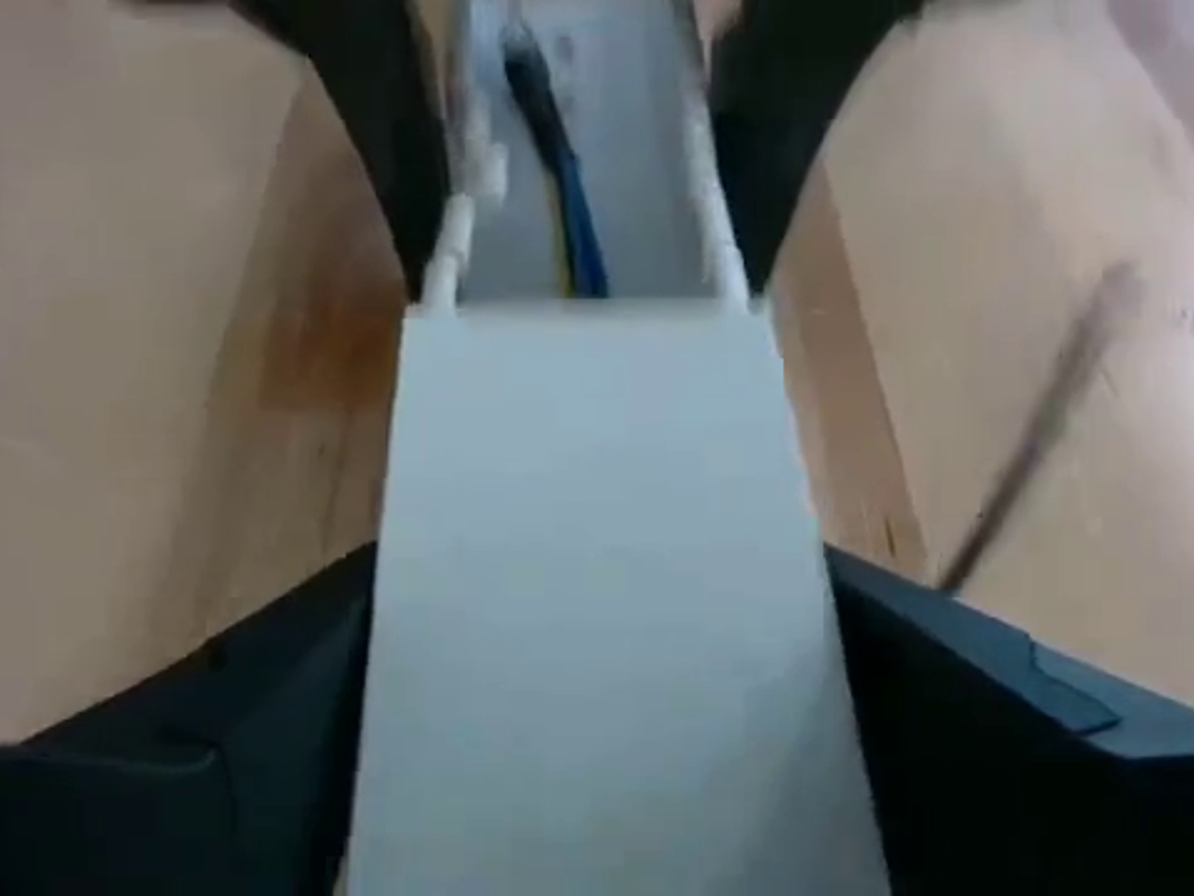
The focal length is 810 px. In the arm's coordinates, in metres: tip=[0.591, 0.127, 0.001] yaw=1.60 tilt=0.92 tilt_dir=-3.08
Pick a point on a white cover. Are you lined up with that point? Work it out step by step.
White cover: at (595, 573)
Going straight down, the gripper lands at: (621, 587)
Gap right in the picture ~ -0.003 m
Gap up in the picture ~ -0.006 m
Picture right, in the arm's axes = (cos(yaw), sin(yaw)) = (cos(1.60), sin(1.60)) = (-0.029, 1.000)
Picture up, in the arm's axes = (-sin(yaw), cos(yaw)) = (-1.000, -0.029)
Move = gap right * picture right + gap up * picture up = -0.003 * (-0.029, 1.000) + (-0.006) * (-1.000, -0.029) = (0.006, -0.003) m
New position = tip + move = (0.591, 0.127) + (0.006, -0.003) = (0.597, 0.124) m
Distance to move = sqrt(0.006**2 + (-0.003)**2) = 0.007 m
Lined up (within 0.02 m)? 0.007 < 0.02, so yes
